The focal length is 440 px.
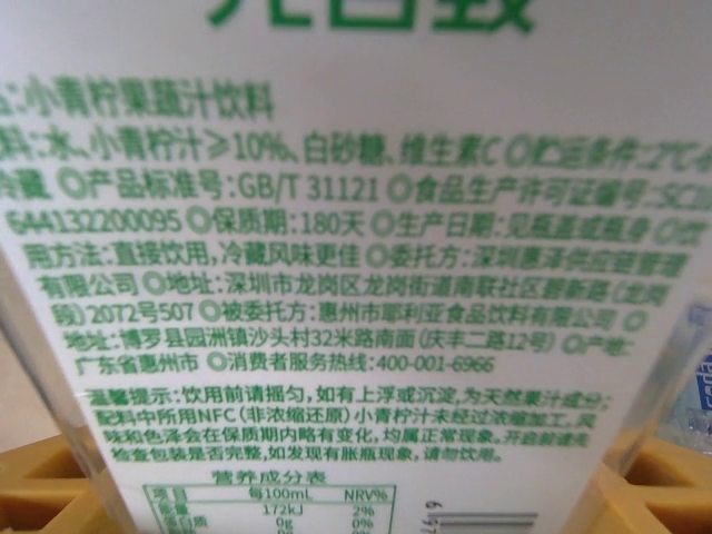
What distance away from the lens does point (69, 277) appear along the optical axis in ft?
0.12

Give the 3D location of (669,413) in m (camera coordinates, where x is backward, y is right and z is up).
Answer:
(-0.292, 0.213, -0.100)

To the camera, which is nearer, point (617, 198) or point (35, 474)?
point (617, 198)

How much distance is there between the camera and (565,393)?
4.3 centimetres

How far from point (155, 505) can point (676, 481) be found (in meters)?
0.07

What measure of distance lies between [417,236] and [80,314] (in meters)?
0.03

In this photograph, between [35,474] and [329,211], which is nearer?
[329,211]

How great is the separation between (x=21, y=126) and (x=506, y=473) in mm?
55

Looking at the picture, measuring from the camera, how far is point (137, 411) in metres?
0.04

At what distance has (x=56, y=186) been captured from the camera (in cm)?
3.3

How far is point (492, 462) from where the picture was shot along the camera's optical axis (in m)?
0.05

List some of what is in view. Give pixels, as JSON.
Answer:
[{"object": "clear bottle", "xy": [356, 278]}]

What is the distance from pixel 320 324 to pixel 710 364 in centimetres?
35.2

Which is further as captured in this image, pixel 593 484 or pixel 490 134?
pixel 593 484

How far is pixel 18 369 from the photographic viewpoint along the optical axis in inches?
15.45

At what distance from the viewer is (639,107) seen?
0.03m

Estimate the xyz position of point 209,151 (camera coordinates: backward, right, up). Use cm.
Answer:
(-3.3, -1.1, 0.8)

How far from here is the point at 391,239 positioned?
3.5 cm
